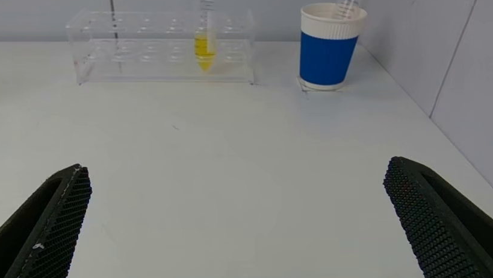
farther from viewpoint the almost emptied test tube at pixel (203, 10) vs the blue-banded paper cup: the almost emptied test tube
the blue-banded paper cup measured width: 0.063 m
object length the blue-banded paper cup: 0.106 m
